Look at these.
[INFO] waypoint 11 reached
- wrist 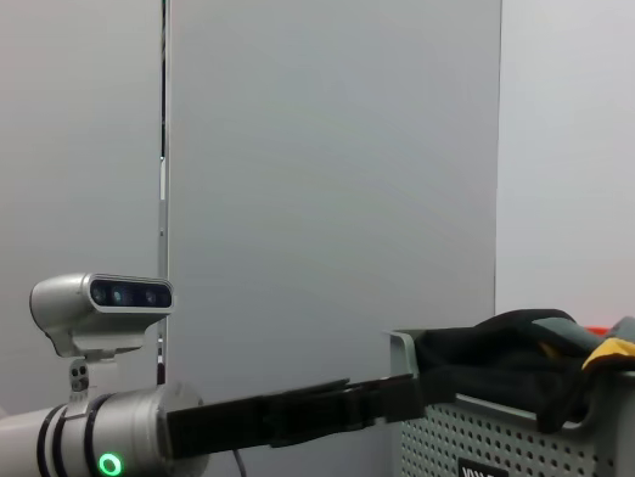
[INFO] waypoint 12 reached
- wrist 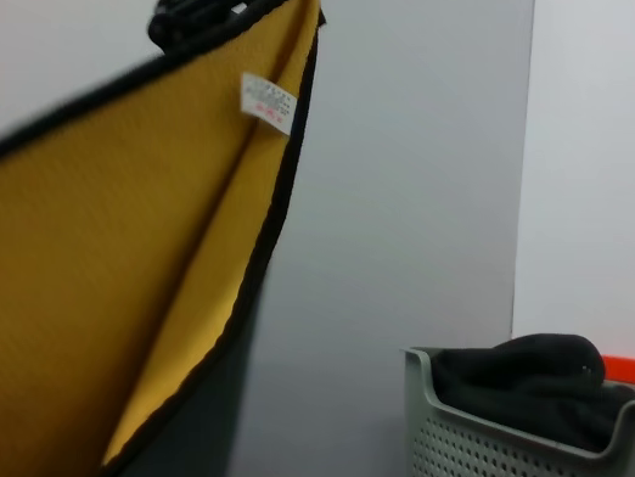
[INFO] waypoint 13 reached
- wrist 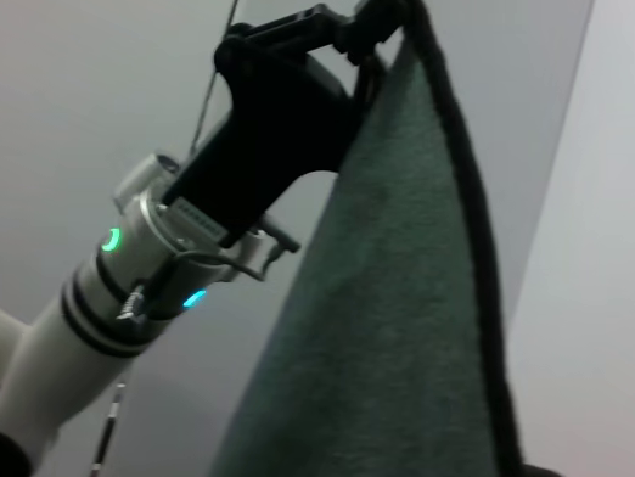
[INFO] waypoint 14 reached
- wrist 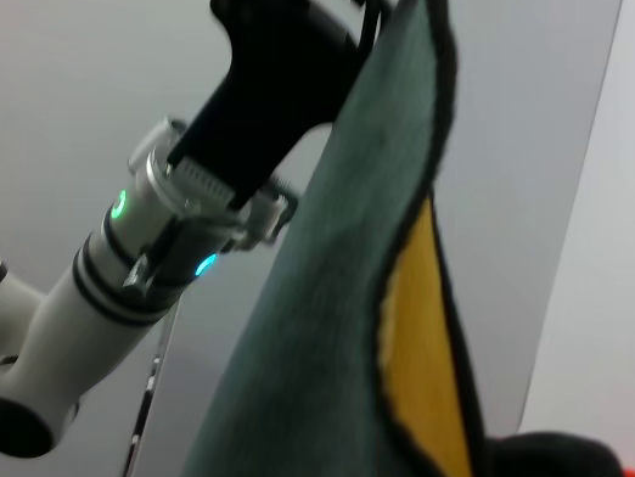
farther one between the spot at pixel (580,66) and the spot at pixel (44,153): the spot at pixel (580,66)
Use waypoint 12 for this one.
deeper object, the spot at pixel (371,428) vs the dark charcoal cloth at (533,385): the spot at pixel (371,428)
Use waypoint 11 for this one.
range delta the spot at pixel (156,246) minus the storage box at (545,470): 11.6 inches
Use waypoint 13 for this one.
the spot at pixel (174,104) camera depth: 27.1 inches
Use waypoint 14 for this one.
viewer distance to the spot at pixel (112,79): 26.0 inches
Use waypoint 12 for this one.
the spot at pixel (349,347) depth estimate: 30.8 inches
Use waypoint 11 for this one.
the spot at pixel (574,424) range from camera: 16.4 inches
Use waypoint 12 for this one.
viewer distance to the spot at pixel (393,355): 31.4 inches
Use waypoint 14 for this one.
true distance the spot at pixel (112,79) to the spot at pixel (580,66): 18.8 inches
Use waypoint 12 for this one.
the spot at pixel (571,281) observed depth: 30.2 inches
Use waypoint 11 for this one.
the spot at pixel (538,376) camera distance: 18.4 inches
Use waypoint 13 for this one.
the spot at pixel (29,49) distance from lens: 25.8 inches
